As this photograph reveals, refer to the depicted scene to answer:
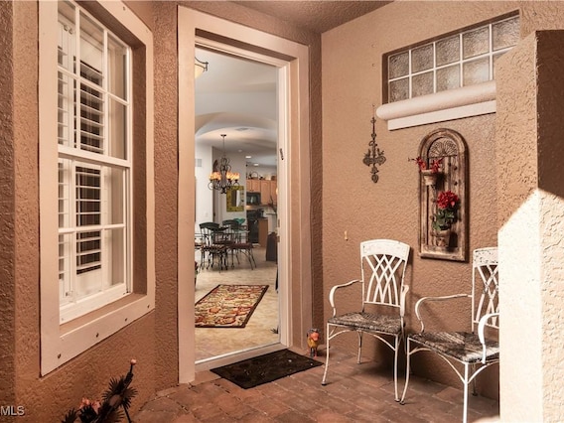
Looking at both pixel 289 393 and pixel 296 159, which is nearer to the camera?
pixel 289 393

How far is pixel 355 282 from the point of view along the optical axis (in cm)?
343

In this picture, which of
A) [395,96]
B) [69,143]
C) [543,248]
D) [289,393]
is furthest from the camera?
[395,96]

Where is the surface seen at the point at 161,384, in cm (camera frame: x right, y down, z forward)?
(-82, 118, 274)

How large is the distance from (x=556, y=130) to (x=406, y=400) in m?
1.99

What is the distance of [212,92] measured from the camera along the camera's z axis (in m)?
6.34

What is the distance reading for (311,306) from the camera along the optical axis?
3.64 metres

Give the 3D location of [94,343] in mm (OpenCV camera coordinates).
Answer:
(-907, 638, 1939)

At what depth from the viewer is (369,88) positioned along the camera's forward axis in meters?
3.36

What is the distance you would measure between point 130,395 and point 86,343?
325 mm

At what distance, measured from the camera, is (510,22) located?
2.69 m

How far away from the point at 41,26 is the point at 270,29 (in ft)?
7.12

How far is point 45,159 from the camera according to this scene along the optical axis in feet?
5.23

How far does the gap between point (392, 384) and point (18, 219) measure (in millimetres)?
2573

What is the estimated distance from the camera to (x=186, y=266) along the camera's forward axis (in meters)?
2.89

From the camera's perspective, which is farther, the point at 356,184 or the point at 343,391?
the point at 356,184

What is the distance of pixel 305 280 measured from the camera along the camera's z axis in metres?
3.59

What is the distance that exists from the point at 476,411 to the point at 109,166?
2.63m

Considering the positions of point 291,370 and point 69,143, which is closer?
point 69,143

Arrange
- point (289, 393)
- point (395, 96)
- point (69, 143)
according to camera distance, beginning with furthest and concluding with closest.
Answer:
1. point (395, 96)
2. point (289, 393)
3. point (69, 143)

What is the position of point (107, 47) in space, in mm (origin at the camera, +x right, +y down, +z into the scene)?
(-994, -937, 2283)

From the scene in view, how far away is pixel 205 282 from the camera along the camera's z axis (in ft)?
22.7

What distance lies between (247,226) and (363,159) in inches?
371
